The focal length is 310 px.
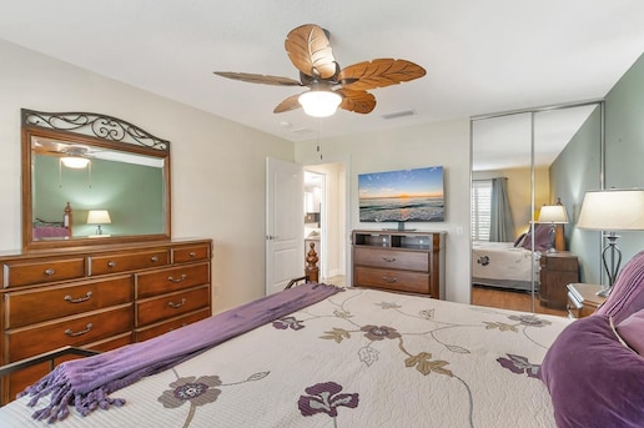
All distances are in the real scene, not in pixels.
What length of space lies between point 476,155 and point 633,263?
9.31 feet

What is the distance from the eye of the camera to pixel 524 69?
2647 millimetres

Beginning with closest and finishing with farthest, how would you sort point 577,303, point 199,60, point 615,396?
point 615,396, point 577,303, point 199,60

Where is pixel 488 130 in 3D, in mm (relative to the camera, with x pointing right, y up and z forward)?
(2085, 1042, 3865)

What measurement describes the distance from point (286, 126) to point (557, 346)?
3.90 metres

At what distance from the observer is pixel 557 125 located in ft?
11.7

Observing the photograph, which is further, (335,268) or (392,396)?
(335,268)

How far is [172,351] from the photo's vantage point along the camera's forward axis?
130 cm

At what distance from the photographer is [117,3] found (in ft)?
6.06

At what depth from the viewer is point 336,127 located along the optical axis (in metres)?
4.39

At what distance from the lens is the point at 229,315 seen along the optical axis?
1.79 m

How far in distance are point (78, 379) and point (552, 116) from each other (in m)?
4.60

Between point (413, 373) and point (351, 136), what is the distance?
13.2ft

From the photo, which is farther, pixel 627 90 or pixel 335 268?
pixel 335 268

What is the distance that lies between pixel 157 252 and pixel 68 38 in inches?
68.3

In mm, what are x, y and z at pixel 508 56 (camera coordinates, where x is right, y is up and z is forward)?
(1468, 1234, 2438)

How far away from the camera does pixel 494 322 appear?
5.55 feet

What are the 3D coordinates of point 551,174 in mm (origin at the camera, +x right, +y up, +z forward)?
(2647, 458, 3563)

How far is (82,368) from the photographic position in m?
1.09

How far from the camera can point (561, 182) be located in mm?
3518

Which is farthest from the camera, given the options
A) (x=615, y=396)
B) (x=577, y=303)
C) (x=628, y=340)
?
(x=577, y=303)

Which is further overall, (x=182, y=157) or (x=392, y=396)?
(x=182, y=157)

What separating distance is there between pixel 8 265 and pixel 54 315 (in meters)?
0.44
